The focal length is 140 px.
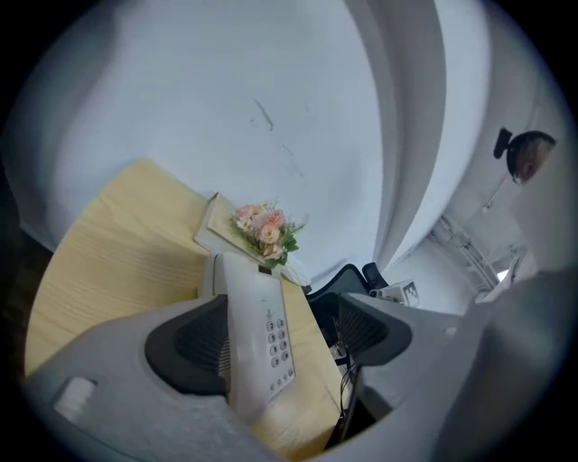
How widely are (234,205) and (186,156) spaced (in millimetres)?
171

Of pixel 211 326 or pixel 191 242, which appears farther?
pixel 191 242

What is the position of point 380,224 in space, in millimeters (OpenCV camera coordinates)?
(709, -38, 924)

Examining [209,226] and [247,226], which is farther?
[247,226]

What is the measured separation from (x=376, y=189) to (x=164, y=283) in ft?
2.637

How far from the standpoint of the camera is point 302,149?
345 millimetres

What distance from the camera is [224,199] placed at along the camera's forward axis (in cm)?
32.6

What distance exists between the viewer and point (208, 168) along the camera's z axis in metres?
0.286

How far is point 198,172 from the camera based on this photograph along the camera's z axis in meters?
0.282

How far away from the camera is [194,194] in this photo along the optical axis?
299mm

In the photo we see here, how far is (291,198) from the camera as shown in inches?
17.80

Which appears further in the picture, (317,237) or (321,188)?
(317,237)

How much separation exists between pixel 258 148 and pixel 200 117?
0.149 m

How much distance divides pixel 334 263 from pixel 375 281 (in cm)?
38.5

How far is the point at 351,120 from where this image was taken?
320mm

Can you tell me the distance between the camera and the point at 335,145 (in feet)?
1.208

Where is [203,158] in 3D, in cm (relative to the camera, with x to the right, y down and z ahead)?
(-19.5, -16.4, 26.6)
